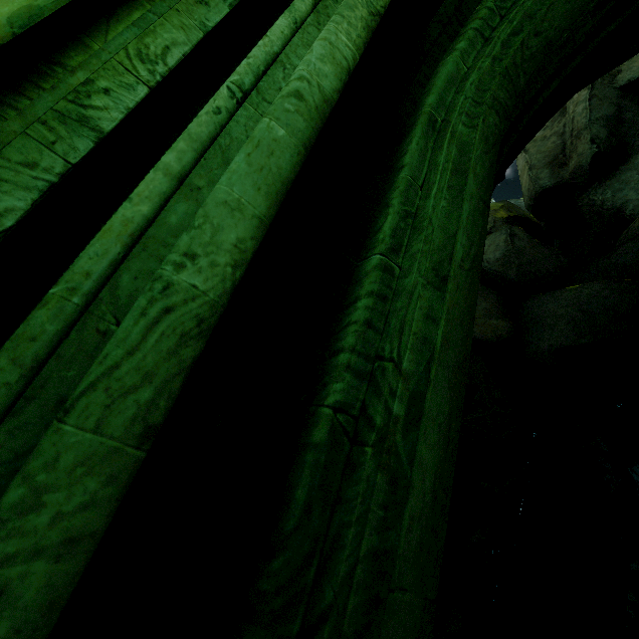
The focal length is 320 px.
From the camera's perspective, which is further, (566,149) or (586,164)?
(566,149)

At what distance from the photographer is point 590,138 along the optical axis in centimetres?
1025

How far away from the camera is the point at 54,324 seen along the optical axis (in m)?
0.58

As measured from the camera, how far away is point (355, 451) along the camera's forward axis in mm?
849

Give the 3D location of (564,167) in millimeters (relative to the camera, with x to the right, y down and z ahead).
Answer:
(8498, -5281, 11150)

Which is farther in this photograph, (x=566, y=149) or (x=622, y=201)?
(x=566, y=149)

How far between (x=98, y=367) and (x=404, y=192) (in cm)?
115

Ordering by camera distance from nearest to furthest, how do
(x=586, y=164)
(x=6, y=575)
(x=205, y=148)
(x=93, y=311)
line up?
(x=6, y=575) < (x=93, y=311) < (x=205, y=148) < (x=586, y=164)

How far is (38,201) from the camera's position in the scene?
82cm

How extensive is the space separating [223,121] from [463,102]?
117cm

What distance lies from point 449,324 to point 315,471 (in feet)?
1.83

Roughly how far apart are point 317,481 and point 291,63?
1294 mm

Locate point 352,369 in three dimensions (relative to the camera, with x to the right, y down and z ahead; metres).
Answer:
(0.09, 0.14, 0.93)

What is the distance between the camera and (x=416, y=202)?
4.17ft

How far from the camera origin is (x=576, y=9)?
1.44 meters

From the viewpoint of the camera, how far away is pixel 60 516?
1.54ft

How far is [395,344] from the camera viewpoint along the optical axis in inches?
37.1

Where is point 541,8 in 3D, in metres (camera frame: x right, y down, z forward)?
(1.00, -1.41, 1.45)

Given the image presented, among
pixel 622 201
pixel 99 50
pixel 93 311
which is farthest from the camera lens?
pixel 622 201

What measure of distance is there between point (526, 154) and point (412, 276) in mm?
15580

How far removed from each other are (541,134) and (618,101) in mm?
2375

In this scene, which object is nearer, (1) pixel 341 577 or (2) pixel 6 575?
(2) pixel 6 575

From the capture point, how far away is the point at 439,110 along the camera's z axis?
1496 mm
